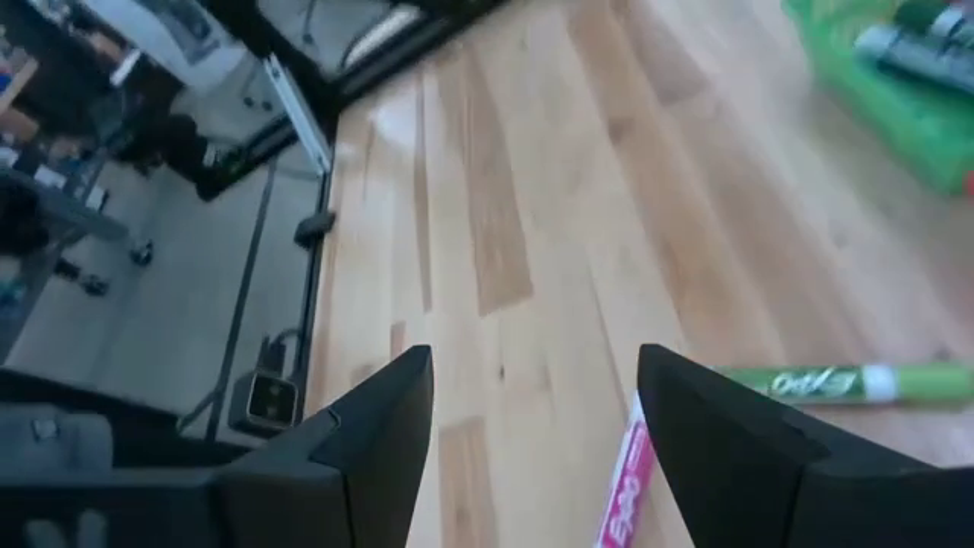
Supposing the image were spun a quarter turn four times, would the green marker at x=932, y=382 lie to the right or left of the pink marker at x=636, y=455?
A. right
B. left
A

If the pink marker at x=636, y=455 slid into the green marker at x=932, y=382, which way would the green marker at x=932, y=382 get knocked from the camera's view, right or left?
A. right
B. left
A

